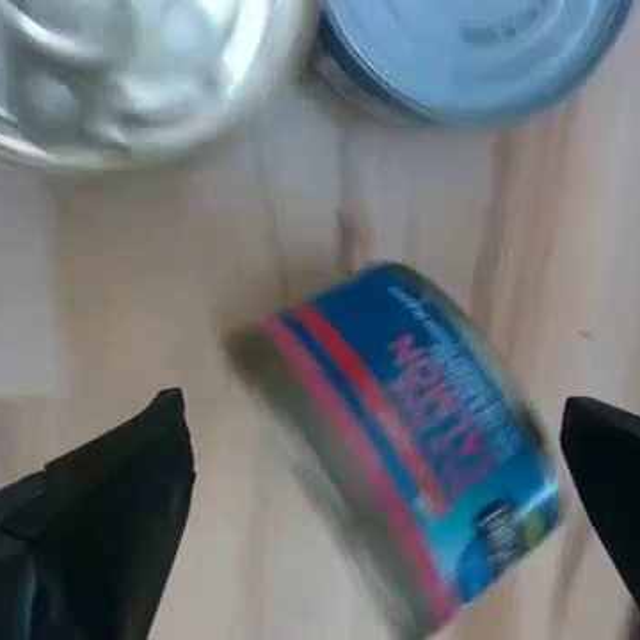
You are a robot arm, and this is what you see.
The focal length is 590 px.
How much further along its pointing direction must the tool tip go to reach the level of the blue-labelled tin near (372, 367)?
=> 0.3 inches
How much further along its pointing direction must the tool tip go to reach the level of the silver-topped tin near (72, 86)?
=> 0.7 inches
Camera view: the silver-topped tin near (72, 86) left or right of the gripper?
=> left
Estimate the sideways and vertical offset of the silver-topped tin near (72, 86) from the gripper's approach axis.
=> 2.3 inches to the left, 2.3 inches up
